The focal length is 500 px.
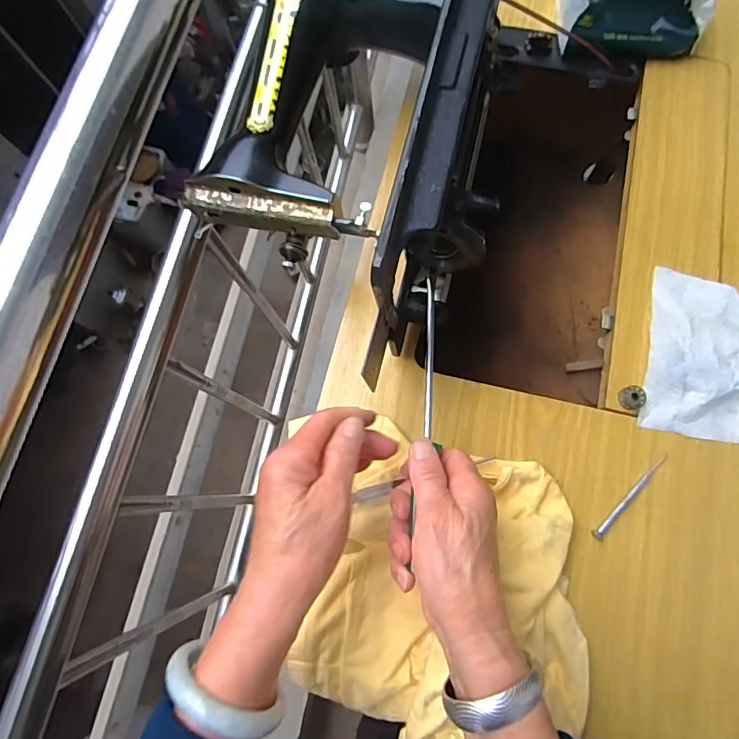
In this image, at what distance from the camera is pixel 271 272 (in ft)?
3.670

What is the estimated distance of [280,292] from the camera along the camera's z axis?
1.145m

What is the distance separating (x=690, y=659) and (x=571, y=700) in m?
0.105

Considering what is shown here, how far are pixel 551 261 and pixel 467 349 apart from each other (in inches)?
6.95

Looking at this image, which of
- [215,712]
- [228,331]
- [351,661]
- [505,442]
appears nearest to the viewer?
[215,712]

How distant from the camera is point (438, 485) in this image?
33.4 centimetres

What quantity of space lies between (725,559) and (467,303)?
418 millimetres

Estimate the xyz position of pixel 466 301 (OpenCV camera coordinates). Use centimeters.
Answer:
(14.2, -10.0, 70.8)

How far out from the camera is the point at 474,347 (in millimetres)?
689

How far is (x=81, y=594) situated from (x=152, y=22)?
0.486 metres

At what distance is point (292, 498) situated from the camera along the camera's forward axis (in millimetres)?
304

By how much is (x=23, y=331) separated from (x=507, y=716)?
0.378m

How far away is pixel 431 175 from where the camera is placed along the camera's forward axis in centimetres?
32.7

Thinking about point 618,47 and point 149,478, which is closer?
point 618,47

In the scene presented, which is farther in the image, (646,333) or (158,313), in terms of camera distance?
(158,313)

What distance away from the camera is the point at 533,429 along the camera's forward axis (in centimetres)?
44.7

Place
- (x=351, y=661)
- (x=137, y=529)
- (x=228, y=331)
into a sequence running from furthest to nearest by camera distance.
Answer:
(x=228, y=331), (x=137, y=529), (x=351, y=661)

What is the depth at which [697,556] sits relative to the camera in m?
0.413

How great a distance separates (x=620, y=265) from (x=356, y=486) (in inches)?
13.26

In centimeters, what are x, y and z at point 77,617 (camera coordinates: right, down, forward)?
(-25.4, 21.4, 46.5)

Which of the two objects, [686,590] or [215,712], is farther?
[686,590]

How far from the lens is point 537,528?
40.0cm

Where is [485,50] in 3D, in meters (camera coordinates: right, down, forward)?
(0.099, -0.272, 0.402)
